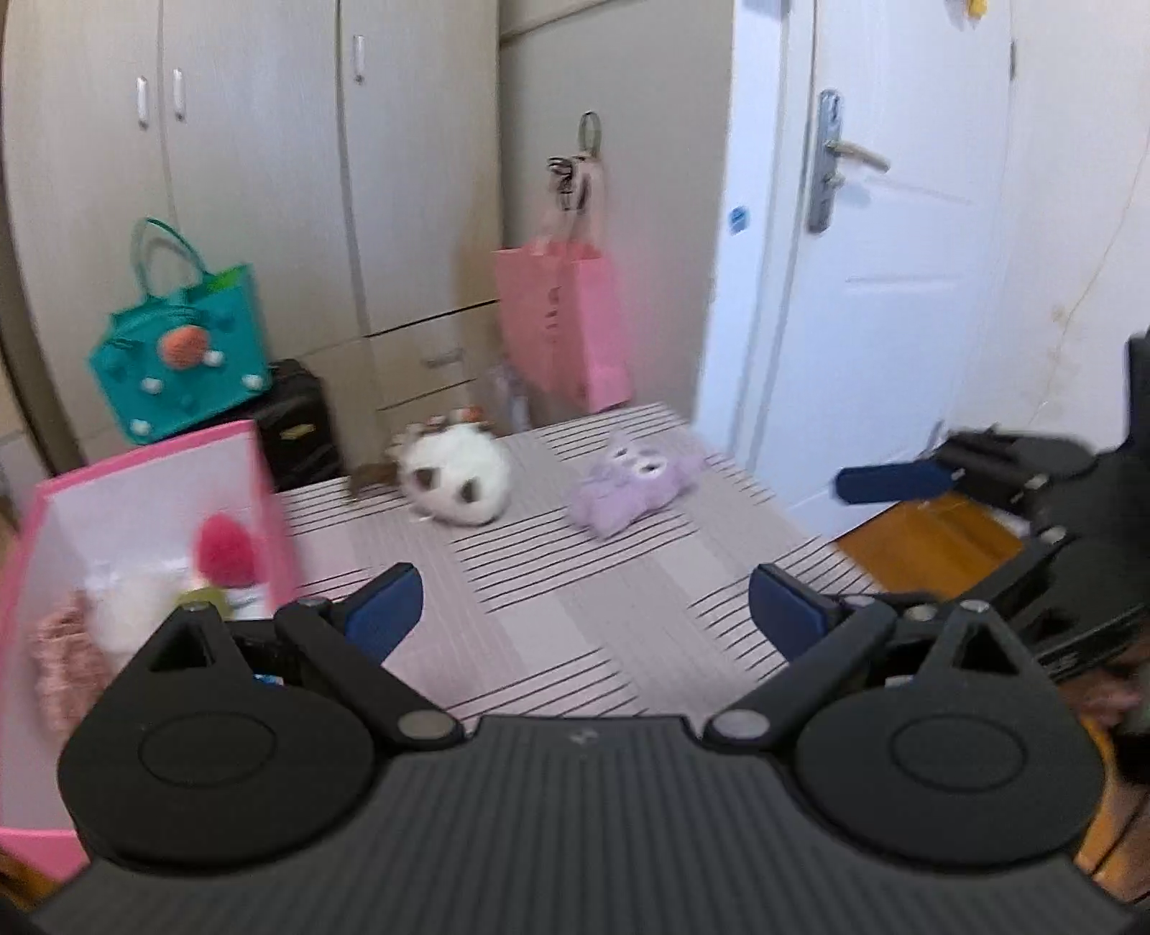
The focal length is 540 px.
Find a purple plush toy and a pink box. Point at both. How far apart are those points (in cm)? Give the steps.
Purple plush toy: pixel (632, 478), depth ≈ 43.1 cm
Pink box: pixel (137, 508), depth ≈ 31.1 cm
Offset in the image plane ≈ 39.0 cm
Depth offset = 43.1 - 31.1 = 12.0 cm
Straight-line distance = √(offset in the image plane² + depth offset²) = √(39.0² + 12.0²) = 40.8 cm
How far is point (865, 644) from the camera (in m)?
0.077
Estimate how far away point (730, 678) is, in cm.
31.5
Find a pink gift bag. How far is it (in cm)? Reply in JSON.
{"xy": [560, 319], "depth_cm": 91.0}
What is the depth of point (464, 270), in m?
1.165
